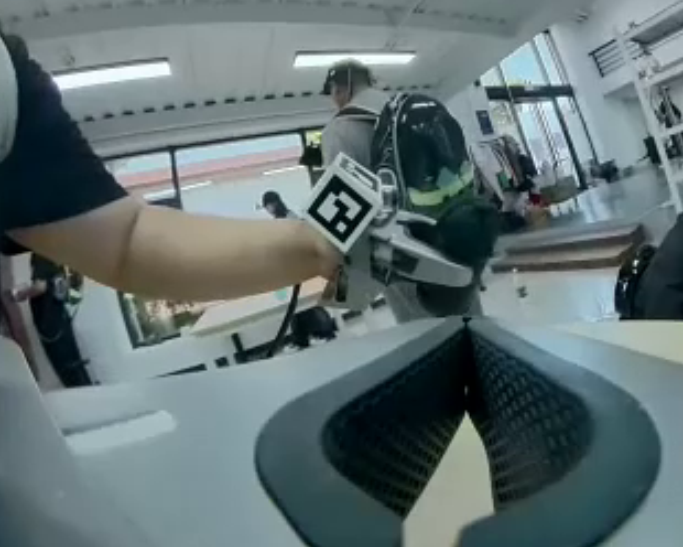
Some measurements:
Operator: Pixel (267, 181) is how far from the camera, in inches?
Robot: 176.6in.
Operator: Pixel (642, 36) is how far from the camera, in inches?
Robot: 55.4in.
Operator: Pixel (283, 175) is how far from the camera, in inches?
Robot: 177.7in.
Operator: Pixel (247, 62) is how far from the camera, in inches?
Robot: 121.5in.
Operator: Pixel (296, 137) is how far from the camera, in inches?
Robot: 176.9in.
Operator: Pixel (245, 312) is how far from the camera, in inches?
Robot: 80.2in.
